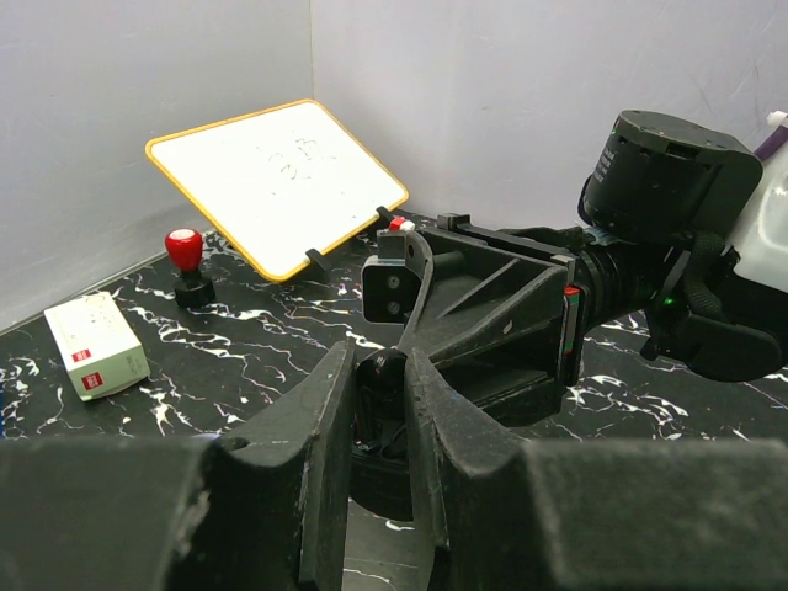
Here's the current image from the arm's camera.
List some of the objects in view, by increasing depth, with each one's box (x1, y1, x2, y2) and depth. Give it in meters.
white box: [44, 292, 150, 401], 0.380 m
whiteboard with yellow frame: [147, 100, 408, 281], 0.580 m

